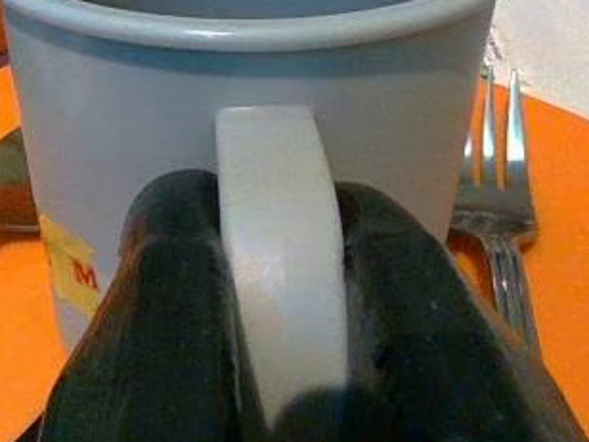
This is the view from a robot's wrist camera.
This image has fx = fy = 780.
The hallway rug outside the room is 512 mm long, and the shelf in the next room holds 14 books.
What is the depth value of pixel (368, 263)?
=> 7.5cm.
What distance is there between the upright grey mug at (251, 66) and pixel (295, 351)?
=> 3.9cm.
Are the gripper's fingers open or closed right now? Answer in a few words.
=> Closed around the handle
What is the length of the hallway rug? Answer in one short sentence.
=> The hallway rug is 512 mm long.
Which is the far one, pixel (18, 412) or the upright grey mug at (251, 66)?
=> Pixel (18, 412).
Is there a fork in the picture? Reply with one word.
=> Yes
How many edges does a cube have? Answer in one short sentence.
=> A cube has 12 edges.
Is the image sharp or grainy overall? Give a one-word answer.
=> Grainy
